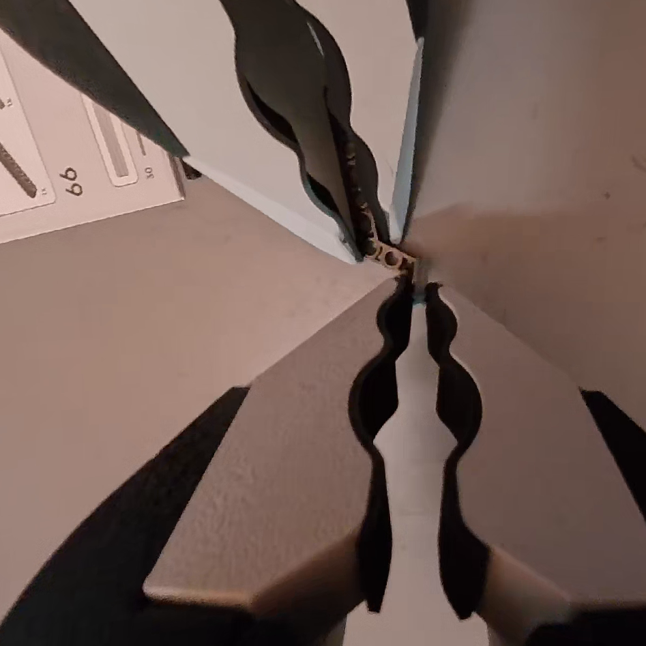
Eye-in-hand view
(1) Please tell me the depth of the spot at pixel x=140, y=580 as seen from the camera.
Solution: around 6.9 cm
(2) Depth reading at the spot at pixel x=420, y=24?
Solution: around 13.1 cm
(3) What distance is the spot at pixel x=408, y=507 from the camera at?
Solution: around 20.1 cm
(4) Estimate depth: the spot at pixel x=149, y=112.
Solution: around 13.2 cm
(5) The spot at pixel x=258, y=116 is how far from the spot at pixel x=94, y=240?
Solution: around 10.2 cm
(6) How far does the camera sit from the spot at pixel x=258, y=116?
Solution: around 13.7 cm
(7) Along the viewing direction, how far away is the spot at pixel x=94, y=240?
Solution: around 21.5 cm
